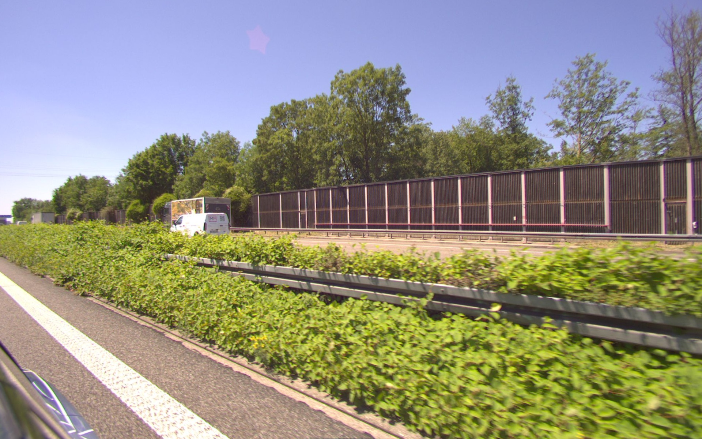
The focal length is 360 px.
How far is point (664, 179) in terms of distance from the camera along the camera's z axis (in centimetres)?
1798

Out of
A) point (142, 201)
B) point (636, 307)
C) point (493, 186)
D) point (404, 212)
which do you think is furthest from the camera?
point (142, 201)

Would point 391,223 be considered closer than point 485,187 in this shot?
No

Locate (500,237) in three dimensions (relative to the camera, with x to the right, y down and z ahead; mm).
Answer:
(9639, 1183, 22676)

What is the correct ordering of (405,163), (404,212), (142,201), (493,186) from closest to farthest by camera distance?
(493,186) < (404,212) < (405,163) < (142,201)

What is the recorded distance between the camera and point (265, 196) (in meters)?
39.8

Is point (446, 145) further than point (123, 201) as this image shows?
No

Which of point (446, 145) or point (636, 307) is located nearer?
point (636, 307)

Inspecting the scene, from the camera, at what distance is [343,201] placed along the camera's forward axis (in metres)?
31.4

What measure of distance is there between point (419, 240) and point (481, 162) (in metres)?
55.1

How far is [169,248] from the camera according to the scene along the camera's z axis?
8711mm

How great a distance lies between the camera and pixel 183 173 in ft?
208

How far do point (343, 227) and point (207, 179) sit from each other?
27713 mm

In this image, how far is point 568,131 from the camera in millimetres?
26910

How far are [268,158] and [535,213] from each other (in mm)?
29763

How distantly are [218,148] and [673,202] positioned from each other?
4637 cm

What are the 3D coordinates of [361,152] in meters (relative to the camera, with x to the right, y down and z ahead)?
(1.51, -6.03, 34.60)

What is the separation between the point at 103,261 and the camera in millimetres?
9137

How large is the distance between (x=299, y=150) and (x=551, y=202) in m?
29.8

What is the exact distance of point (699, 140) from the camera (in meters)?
36.2

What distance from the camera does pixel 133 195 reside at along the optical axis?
66244 millimetres

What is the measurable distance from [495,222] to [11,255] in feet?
78.2

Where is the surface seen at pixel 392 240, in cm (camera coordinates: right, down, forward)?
(334, 154, 2613)
